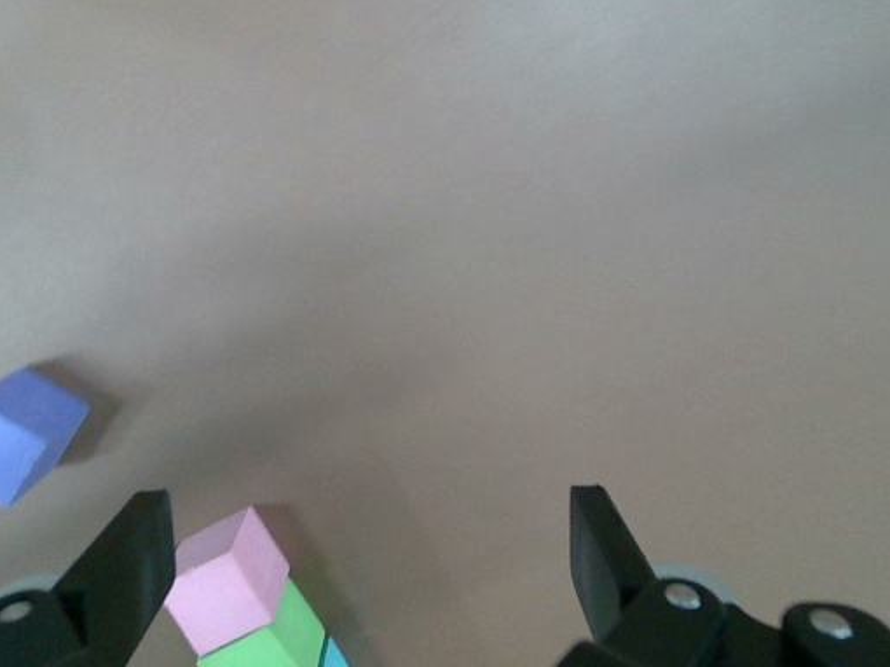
Is a leftward move in the image the correct choice for getting from the green block at (288,641) to the purple block at (9,435)?
[A] no
[B] yes
[B] yes
Taking image rows numbered from the bottom, is the row of the green block at (288,641) minus the row of the purple block at (9,435) positive or negative?
[A] positive
[B] negative
[B] negative
With x counting up from the image's left edge, would assigning the green block at (288,641)'s x to the purple block at (9,435) by mistake give an x that is too large or too small?
[A] too large
[B] too small
[A] too large
